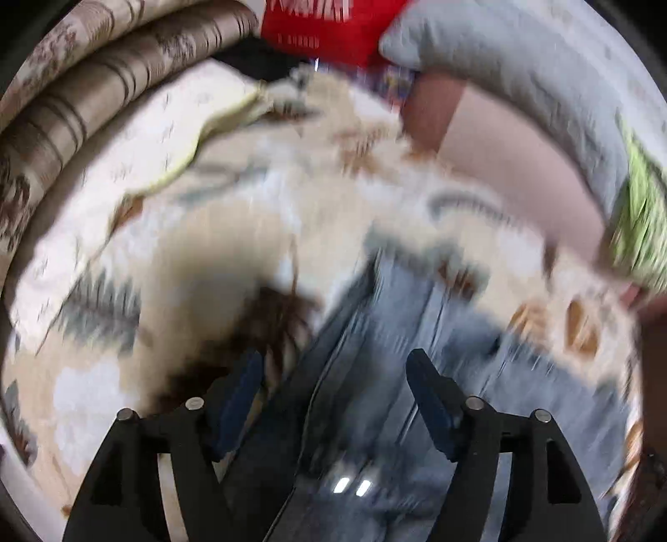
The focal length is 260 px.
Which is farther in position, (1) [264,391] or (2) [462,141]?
(2) [462,141]

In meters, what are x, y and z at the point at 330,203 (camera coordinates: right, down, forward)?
(-0.002, -0.082, 0.242)

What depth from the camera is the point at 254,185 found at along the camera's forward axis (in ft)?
0.587

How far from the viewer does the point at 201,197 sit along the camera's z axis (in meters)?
0.218

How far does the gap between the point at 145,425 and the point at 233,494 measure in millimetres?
84

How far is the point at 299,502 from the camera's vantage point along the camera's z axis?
108mm

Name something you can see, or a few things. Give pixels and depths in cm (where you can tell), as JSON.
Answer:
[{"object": "shiny metal button", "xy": [364, 488], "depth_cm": 11.4}, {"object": "grey cushion", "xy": [520, 70]}, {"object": "leaf-patterned blanket", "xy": [166, 259], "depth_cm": 13.7}, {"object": "red package", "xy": [325, 25]}]

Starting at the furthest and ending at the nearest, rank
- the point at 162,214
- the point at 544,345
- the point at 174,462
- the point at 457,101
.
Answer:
the point at 457,101, the point at 544,345, the point at 162,214, the point at 174,462

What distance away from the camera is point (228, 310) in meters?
0.156

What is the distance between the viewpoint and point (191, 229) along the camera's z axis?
14.5 centimetres

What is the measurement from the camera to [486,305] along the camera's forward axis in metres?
0.230

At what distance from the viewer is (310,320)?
0.184 metres

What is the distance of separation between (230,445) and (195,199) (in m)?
0.226

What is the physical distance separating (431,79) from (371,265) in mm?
410

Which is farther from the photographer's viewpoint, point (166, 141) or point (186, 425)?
point (166, 141)

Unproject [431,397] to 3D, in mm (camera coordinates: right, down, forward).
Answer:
(36, 40, 82)

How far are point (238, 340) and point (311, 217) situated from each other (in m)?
0.122

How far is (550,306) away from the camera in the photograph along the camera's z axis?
0.258 meters
